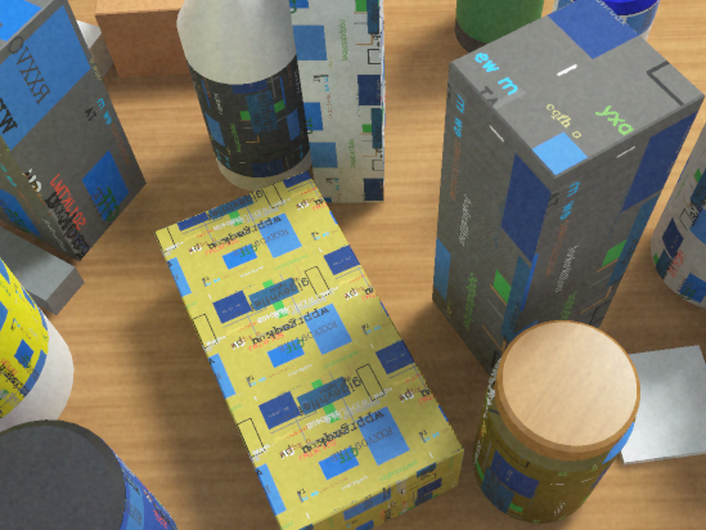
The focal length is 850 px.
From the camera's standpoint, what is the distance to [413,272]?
50.5cm

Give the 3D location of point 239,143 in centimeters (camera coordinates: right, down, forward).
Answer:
(-6.6, -7.1, 49.9)

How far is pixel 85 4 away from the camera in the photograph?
632 mm

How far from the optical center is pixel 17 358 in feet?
1.357

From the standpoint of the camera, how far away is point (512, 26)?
56.0cm

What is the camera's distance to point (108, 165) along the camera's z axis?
1.648ft

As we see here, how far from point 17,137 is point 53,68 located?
1.50 inches

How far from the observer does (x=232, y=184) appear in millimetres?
543

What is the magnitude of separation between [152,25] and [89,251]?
0.152 metres

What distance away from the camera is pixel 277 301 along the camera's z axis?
1.415 feet

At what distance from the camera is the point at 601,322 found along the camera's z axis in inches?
18.68

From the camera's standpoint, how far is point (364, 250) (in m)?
0.514

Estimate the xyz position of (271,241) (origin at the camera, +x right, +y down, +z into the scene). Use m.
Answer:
(-0.043, -0.012, 0.450)

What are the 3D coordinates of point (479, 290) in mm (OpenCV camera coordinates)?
(62, 12, 418)

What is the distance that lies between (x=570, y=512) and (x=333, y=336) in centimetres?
14.5
